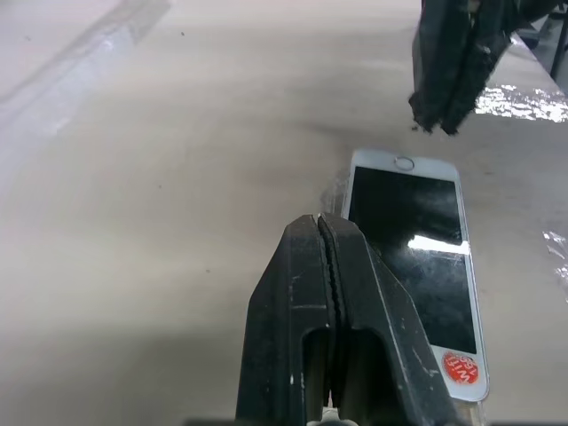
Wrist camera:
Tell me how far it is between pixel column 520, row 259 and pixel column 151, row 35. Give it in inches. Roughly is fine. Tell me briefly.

Straight line: 12 inches.

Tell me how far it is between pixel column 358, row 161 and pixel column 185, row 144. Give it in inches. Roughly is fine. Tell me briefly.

Straight line: 4 inches.

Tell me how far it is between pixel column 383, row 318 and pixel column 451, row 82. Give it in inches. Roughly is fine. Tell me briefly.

Straight line: 4 inches.

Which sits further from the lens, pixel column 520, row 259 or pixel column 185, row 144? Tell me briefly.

That would be pixel column 185, row 144.

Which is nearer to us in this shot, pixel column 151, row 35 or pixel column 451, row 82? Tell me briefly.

I'd say pixel column 451, row 82.

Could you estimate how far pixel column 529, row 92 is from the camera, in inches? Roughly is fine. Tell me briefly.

It's roughly 10 inches from the lens.

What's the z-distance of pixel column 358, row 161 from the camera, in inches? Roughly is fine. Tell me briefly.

Roughly 7 inches from the viewpoint.

